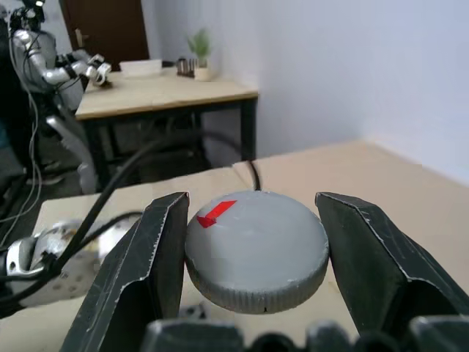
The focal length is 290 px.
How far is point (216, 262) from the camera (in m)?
0.08
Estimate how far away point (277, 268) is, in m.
0.08
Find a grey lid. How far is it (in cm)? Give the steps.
Position in the image: (255, 249)
Edges: (185, 252), (328, 252)
Apparent size = 328 − 185 = 143 px
Physical size ≈ 4.3 cm
Distance from the camera = focal length × physical size ÷ apparent size = 290 × 4.3 ÷ 143 = 8.7 cm
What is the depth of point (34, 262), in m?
0.25
